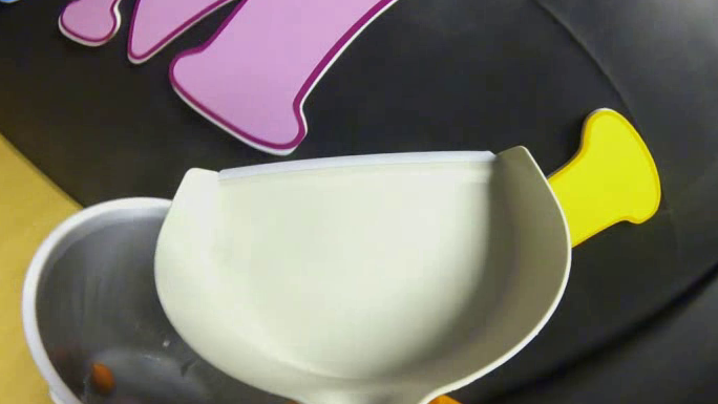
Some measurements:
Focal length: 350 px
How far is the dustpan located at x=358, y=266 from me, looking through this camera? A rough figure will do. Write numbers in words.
Seventeen centimetres.
